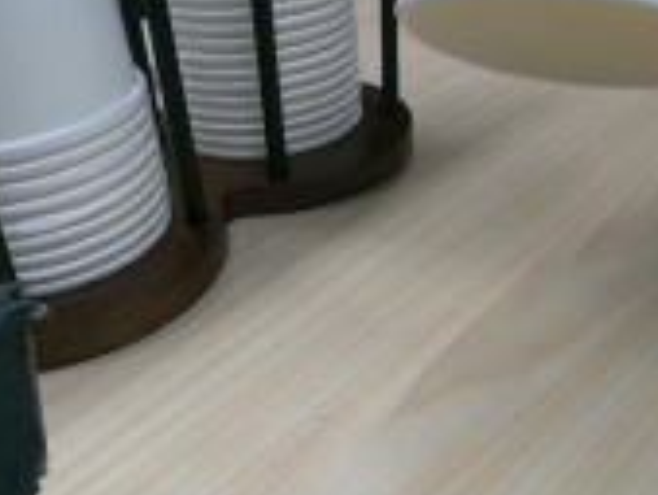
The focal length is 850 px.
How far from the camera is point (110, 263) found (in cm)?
24.0

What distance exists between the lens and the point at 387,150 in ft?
0.989

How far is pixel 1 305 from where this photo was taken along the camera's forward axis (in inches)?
3.37

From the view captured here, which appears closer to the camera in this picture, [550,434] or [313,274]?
[550,434]

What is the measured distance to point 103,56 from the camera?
22.4 cm

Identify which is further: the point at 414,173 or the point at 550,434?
the point at 414,173

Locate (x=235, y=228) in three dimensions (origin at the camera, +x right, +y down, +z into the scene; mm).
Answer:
(-31, -6, 284)

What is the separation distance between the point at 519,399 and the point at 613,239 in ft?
0.270

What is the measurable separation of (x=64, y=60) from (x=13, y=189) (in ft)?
0.114

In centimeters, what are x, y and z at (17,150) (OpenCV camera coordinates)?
(-7.7, -2.4, 21.4)

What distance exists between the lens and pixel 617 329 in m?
0.221

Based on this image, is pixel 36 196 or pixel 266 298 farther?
pixel 266 298

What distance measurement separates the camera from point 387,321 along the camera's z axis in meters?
0.233

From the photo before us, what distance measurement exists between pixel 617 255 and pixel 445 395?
0.271 ft

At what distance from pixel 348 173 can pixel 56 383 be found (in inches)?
4.72

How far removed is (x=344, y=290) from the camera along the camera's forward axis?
247mm

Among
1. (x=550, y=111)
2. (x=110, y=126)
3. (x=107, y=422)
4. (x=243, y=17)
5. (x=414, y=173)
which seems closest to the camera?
(x=107, y=422)

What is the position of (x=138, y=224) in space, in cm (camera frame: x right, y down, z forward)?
(-5.4, -0.7, 24.4)

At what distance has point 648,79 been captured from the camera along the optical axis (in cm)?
19.6

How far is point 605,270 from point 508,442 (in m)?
0.079

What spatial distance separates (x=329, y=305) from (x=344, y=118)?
0.095 meters

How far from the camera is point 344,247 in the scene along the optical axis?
26.9 centimetres

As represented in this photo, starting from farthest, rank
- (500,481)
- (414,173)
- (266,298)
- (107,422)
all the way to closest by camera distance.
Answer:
1. (414,173)
2. (266,298)
3. (107,422)
4. (500,481)
